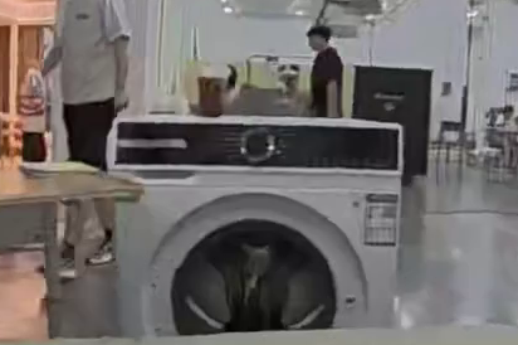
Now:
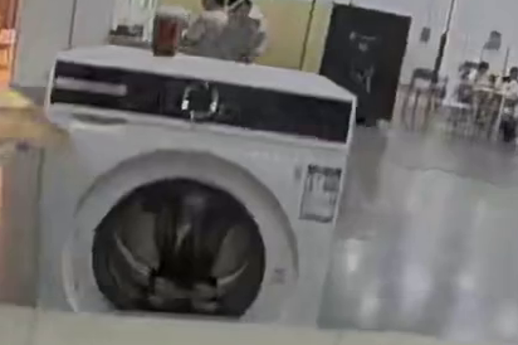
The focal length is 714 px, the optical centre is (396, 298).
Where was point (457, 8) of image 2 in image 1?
[474, 57]
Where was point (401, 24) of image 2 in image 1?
[423, 79]
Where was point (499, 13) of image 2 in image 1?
[516, 56]
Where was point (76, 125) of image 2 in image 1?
[143, 180]
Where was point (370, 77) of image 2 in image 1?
[400, 134]
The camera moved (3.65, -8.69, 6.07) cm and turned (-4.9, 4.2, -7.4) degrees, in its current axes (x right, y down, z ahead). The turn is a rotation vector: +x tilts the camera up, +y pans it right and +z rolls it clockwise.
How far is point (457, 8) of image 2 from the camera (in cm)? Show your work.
In image 1: (474, 57)
Lens distortion: too large to triangulate
Depth ≈ 733.8 cm
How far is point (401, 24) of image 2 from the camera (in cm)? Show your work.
In image 1: (423, 79)
Lens distortion: too large to triangulate
Depth ≈ 739.9 cm
